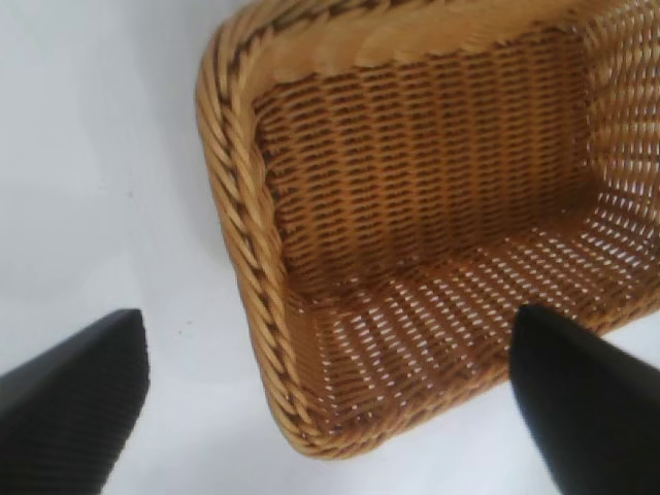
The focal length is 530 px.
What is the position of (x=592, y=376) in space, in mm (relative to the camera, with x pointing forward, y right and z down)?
(91, 44, 24)

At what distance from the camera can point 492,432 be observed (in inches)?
16.35

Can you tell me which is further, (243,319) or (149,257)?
(243,319)

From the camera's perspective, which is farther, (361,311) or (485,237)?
(485,237)

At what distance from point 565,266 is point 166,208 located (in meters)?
0.228

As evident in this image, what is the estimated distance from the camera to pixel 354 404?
0.797ft

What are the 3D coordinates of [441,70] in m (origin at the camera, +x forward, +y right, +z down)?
(0.280, 0.056, -0.087)

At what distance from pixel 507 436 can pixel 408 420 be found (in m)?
0.224

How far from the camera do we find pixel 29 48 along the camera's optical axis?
0.229 metres

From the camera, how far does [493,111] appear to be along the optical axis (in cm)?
30.1

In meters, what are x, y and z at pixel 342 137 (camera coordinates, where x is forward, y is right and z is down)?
(0.271, 0.004, -0.050)

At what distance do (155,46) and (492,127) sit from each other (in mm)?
185

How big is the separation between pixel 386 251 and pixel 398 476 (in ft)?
0.621

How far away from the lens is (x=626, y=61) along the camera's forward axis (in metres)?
0.290

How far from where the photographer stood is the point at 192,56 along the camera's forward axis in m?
0.255

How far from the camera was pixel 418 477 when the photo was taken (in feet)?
1.313

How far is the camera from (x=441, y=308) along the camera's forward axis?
0.295m

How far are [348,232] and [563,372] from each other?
19.5 centimetres

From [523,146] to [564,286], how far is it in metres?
0.085

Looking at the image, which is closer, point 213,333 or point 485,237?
point 213,333

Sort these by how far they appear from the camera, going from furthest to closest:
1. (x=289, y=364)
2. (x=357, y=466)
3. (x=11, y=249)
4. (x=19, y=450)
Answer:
(x=357, y=466)
(x=11, y=249)
(x=289, y=364)
(x=19, y=450)

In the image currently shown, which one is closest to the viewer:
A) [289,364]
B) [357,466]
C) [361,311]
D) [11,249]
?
[289,364]

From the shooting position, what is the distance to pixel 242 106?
0.570 ft
